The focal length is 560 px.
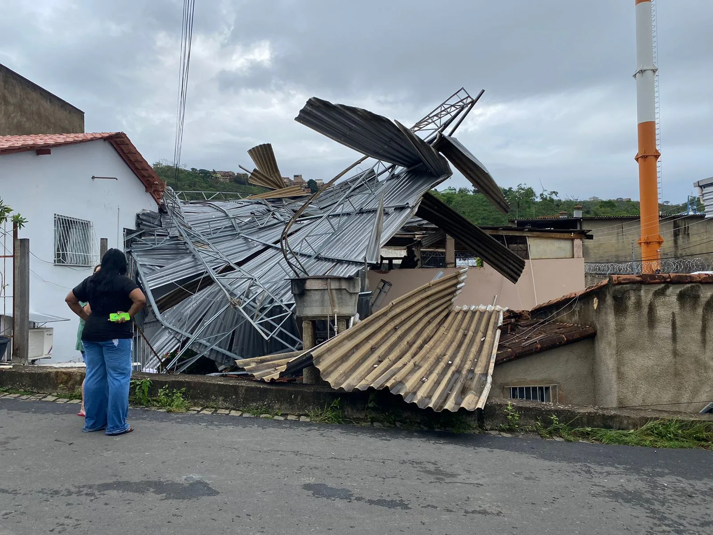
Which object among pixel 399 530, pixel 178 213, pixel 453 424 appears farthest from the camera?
pixel 178 213

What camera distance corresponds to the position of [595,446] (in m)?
5.05

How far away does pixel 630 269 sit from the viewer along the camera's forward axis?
2494 cm

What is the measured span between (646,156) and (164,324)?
77.7 ft

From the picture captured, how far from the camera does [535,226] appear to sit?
78.4ft

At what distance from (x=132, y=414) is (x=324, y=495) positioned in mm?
2518

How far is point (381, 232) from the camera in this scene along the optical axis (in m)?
8.73

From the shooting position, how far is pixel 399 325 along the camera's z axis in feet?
22.5

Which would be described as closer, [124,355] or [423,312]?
[124,355]

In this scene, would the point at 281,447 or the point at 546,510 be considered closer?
the point at 546,510

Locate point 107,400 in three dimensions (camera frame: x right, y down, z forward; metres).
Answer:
(-2.01, 1.07, 4.55)

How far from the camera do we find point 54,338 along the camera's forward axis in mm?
9859

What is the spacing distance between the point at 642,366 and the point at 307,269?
4946 mm

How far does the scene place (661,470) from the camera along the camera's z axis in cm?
445

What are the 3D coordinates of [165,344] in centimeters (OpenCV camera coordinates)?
(-305, 123, 904)

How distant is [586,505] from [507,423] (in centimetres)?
185

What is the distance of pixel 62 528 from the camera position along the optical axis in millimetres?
2877

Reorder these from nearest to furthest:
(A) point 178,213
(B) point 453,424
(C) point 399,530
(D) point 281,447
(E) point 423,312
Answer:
(C) point 399,530, (D) point 281,447, (B) point 453,424, (E) point 423,312, (A) point 178,213

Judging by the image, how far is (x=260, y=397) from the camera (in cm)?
566

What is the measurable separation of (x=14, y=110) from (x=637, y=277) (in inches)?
734

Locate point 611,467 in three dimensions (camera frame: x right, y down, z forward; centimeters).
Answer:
(201, 157, 443)

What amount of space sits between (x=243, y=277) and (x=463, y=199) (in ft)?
89.1

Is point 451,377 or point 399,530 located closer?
point 399,530
